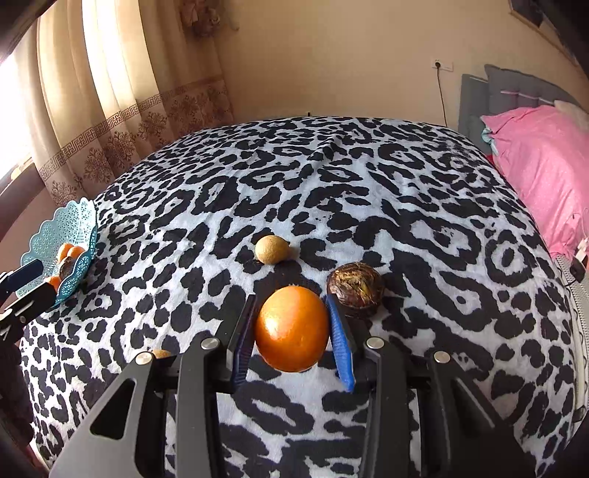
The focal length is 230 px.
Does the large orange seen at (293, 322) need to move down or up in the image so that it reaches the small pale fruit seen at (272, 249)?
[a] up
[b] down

[a]

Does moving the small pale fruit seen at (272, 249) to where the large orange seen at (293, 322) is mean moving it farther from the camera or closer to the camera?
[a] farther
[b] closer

[b]

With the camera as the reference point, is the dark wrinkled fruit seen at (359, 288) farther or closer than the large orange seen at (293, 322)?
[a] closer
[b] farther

[b]

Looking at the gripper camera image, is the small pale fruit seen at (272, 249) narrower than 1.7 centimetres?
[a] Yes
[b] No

[b]

